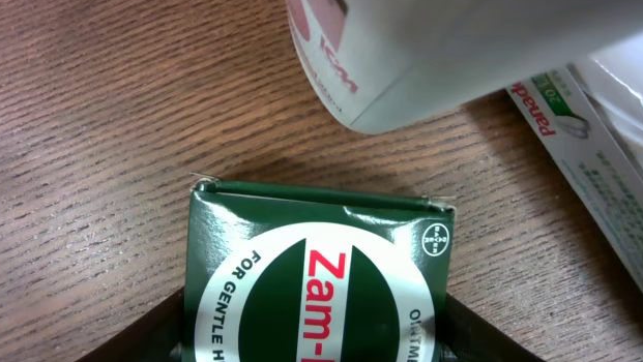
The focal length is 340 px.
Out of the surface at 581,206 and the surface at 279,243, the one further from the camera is the surface at 581,206.
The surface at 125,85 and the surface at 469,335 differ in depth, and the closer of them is the surface at 469,335.
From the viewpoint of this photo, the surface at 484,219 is 11 centimeters away.
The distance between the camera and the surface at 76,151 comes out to 10 centimeters.
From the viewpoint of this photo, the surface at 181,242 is 10 centimeters away.
